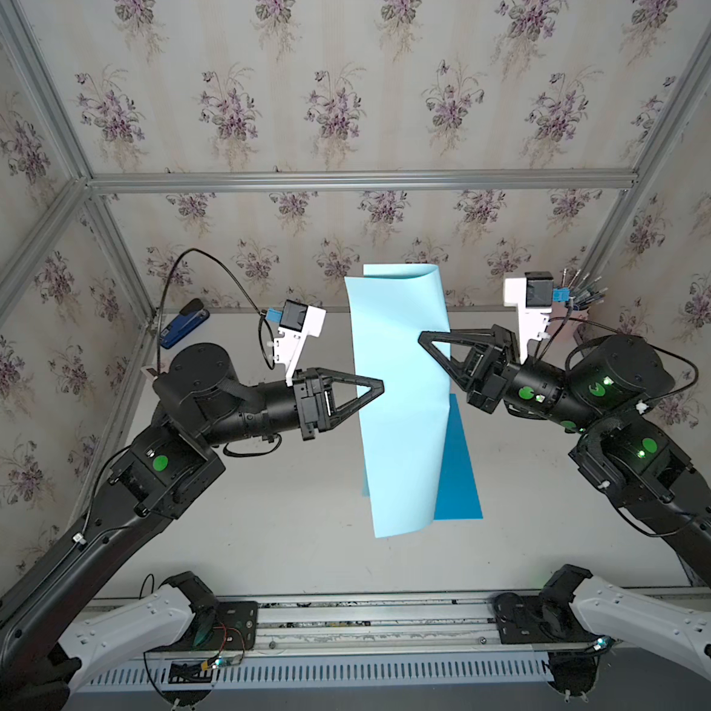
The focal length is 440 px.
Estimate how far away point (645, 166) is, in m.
0.94
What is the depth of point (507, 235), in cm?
111.2
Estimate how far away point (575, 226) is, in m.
1.08
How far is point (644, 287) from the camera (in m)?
1.01
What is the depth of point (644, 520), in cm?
44.7
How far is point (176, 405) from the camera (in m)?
0.39
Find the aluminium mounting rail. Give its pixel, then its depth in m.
(463, 625), 0.761 m
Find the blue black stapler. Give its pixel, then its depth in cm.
(193, 314), 116.9 cm
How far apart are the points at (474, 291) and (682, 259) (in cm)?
47.3
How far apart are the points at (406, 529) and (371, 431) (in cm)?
11.2
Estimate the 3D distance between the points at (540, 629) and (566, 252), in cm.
86.1
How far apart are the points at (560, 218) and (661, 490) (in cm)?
82.9
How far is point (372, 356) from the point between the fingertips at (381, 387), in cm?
3.8
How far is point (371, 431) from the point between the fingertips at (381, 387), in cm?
5.1
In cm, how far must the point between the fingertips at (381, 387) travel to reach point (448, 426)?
9.2
